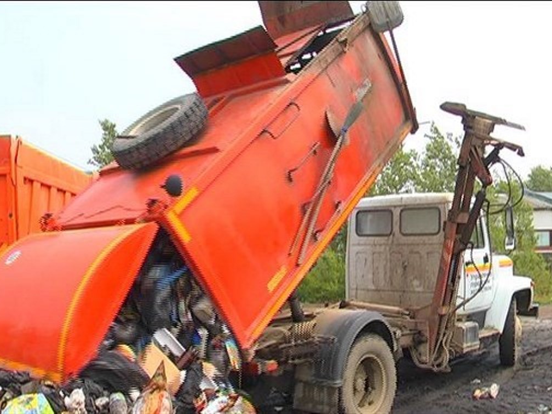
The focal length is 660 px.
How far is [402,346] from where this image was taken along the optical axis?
6.32 metres

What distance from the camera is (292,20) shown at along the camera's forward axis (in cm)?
668

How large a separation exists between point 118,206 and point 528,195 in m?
16.7

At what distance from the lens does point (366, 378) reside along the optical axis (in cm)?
556

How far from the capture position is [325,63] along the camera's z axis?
5318 millimetres

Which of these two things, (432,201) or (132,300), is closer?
(132,300)

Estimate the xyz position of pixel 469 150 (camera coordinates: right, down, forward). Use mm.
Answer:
(1970, -577, 6790)

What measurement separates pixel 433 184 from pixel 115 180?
13726 mm

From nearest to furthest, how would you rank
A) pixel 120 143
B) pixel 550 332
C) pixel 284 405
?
pixel 120 143 < pixel 284 405 < pixel 550 332

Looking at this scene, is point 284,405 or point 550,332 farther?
point 550,332

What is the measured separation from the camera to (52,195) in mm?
8395

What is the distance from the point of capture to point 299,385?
203 inches

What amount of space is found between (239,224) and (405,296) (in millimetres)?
3611

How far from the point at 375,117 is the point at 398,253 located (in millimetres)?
2288

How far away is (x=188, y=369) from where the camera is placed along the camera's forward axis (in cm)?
400

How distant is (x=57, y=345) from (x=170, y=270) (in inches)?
32.7

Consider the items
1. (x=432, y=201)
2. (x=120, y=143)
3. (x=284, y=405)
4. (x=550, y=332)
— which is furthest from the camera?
(x=550, y=332)

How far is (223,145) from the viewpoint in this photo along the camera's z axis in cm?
442

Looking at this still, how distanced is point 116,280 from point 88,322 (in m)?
0.29

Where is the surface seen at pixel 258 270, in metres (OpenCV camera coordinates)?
(-0.12, 0.42, 4.41)

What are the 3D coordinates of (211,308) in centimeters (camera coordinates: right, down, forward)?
(-41, 64, 415)

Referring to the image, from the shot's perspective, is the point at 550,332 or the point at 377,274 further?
the point at 550,332

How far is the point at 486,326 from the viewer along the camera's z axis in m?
8.04
